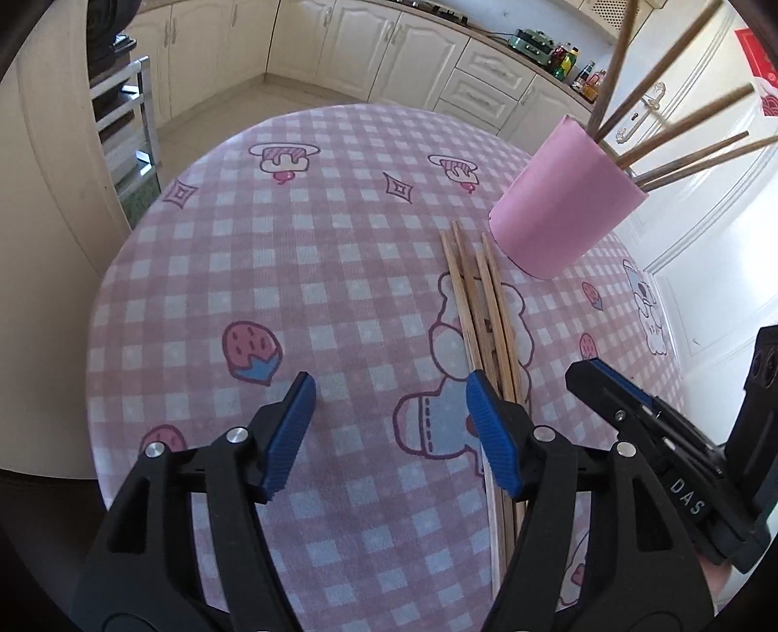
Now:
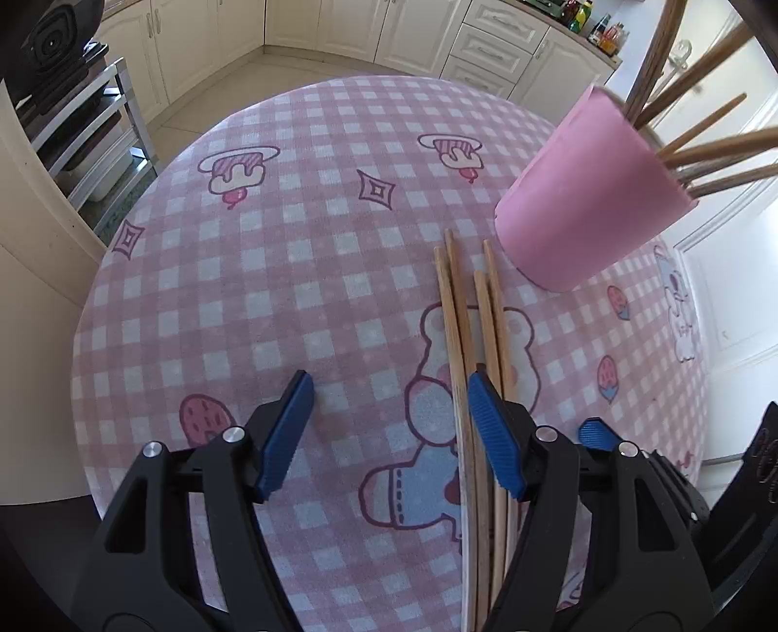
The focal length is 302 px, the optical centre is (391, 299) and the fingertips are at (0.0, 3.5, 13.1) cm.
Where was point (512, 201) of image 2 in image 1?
[503, 203]
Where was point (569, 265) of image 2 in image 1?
[549, 252]
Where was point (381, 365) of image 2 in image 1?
[409, 310]
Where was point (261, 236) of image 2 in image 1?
[309, 206]
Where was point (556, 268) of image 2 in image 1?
[539, 256]
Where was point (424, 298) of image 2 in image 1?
[440, 266]
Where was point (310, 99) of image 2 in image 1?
[340, 116]
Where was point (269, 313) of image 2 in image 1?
[317, 262]
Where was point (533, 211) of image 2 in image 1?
[520, 209]
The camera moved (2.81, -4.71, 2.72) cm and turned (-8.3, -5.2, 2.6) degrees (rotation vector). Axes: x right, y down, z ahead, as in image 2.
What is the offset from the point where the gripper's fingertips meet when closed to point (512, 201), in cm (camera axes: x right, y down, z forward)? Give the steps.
In image 1: (503, 203)
Lens distortion: small
Corrected for the turn = (503, 203) rotated by (8.3, 5.2, -2.6) degrees = (538, 141)
Parallax in y = 141 - 201 = -60 px
Pixels from centre = 141 - 299 = -158 px
Depth = (focal length · move down - pixels from centre · move ahead) / parallax = (302 · (-4.71) - (-158) · 2.72) / (-60) = (-1422.42 - (-429.76)) / (-60) = -992.66 / (-60) = 16.5 cm
Right of the camera ≈ 7.3 cm
Down from the camera ≈ -6.0 cm
Offset = (right, down, depth) - fingertips = (7.3, -6.0, 16.5) - (0.0, 3.5, 13.1) = (7.3, -9.5, 3.4) cm
Would the fingertips close on that exact spot? no
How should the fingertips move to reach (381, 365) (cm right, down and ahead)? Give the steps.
In image 1: (409, 310)
Lens distortion: small
Corrected for the turn = (409, 310) rotated by (8.3, 5.2, -2.6) degrees = (436, 265)
Parallax in y = 265 - 365 = -100 px
Pixels from centre = 265 - 299 = -34 px
Depth = (focal length · move down - pixels from centre · move ahead) / parallax = (302 · (-4.71) - (-34) · 2.72) / (-100) = (-1422.42 - (-92.48)) / (-100) = -1329.94 / (-100) = 13.3 cm
Right of the camera = (x - centre x) · depth / focal length = (381 - 391) · 13.3 / 302 = -0.4 cm
Down from the camera = (y - centre y) · depth / focal length = (365 - 299) · 13.3 / 302 = 2.9 cm
Offset = (right, down, depth) - fingertips = (-0.4, 2.9, 13.3) - (0.0, 3.5, 13.1) = (-0.4, -0.6, 0.2) cm
Would the fingertips close on that exact spot? yes
